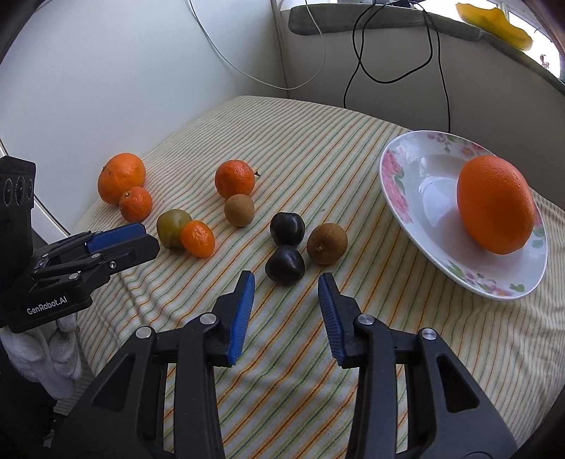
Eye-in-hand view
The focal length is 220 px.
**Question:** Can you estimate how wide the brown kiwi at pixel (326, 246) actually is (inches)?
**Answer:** Around 1.1 inches

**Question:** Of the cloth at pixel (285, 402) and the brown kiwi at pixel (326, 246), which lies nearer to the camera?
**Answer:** The cloth

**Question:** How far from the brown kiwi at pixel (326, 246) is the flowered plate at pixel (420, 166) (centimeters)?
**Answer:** Around 12.4 centimeters

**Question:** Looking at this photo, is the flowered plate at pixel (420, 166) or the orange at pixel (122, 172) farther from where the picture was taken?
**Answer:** The orange

